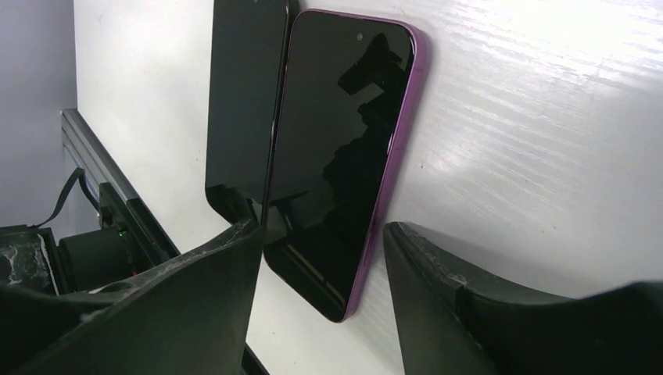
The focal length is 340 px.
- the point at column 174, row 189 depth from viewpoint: 29.7cm
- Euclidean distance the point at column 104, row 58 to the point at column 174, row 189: 19.7cm
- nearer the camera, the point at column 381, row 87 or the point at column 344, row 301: the point at column 381, row 87
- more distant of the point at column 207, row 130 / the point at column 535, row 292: the point at column 207, row 130
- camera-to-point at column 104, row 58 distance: 37.0cm
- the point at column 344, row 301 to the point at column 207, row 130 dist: 14.4cm
